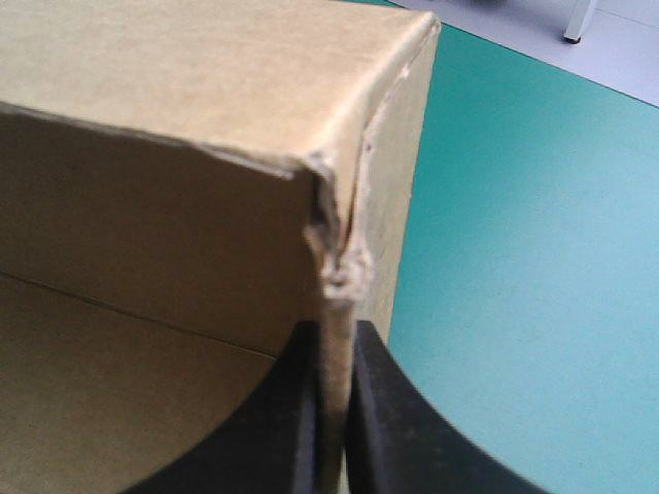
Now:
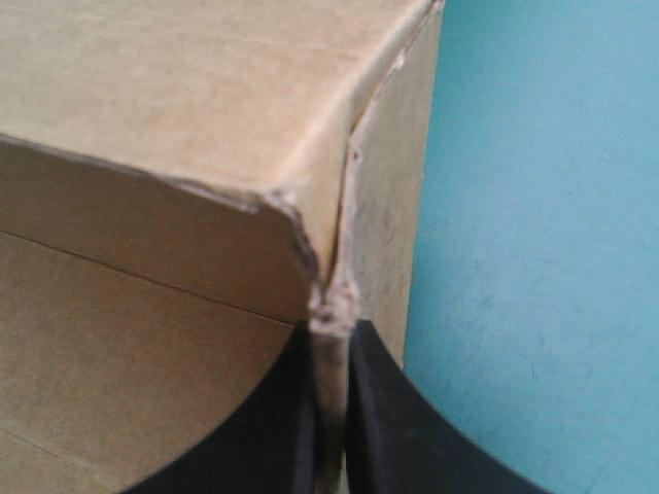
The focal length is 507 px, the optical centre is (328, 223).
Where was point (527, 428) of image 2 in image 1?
out of view
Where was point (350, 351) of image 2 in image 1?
on the gripper
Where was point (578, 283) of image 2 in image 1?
out of view
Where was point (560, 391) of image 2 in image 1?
out of view
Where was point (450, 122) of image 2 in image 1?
[456, 332]
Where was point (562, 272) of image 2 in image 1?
out of view
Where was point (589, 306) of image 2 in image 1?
out of view
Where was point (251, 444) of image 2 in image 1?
on the gripper
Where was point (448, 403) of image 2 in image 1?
out of view
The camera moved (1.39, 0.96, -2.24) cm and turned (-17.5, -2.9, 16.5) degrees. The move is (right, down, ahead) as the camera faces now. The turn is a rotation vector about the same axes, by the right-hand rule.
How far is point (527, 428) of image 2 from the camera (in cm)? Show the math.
Same point in image 1: out of view, so can't triangulate
Estimated depth ~ 23.7 cm
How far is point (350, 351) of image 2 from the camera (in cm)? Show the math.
Same point in image 1: it moves with the camera, so can't triangulate
Estimated depth ~ 10.0 cm
